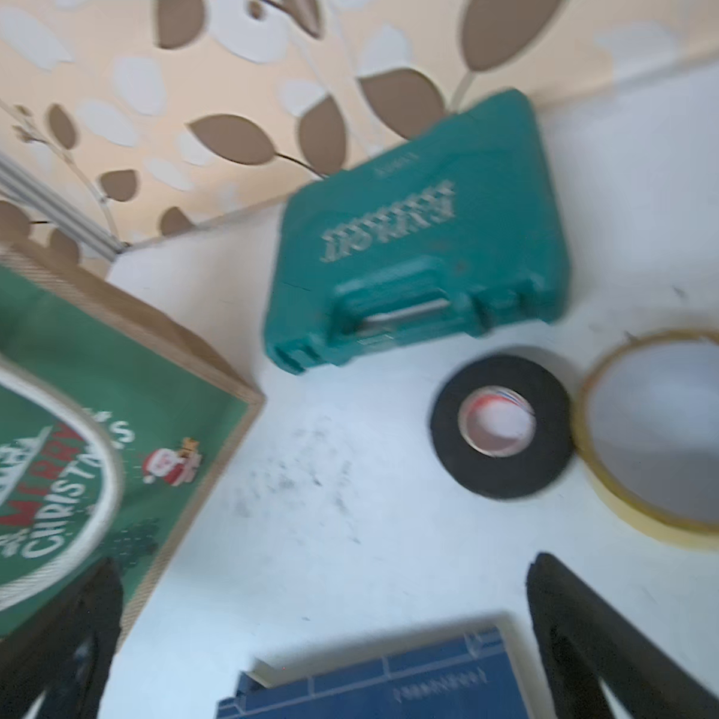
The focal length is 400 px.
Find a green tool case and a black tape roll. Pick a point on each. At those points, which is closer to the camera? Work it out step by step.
Green tool case: at (423, 250), depth: about 30.3 cm
Black tape roll: at (507, 380), depth: about 26.5 cm
Comparison: 26.5 < 30.3
Answer: black tape roll
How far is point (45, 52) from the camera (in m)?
0.466
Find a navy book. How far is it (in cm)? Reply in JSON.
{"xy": [451, 680], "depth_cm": 21.6}
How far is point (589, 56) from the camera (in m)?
0.355
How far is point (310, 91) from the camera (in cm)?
43.1
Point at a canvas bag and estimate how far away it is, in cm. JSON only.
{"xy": [3, 415], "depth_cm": 25.7}
